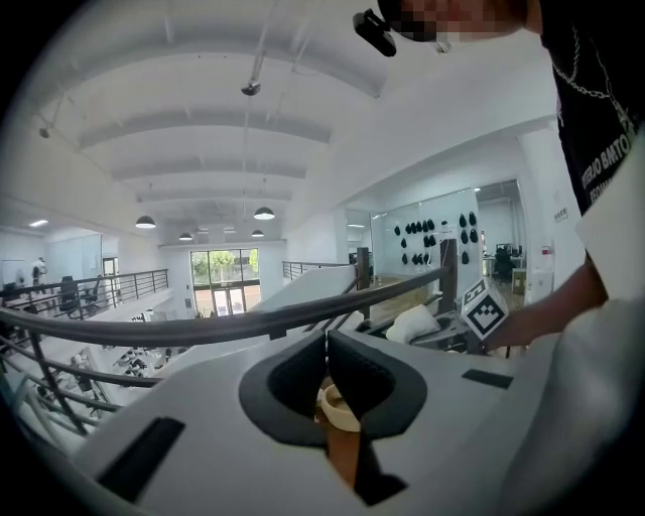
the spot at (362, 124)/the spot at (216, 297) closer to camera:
spot at (362, 124)
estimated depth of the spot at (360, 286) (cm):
238
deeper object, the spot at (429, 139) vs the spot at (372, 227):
spot at (372, 227)
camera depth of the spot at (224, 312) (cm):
615
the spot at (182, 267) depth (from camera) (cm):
544
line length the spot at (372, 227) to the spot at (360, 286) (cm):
215
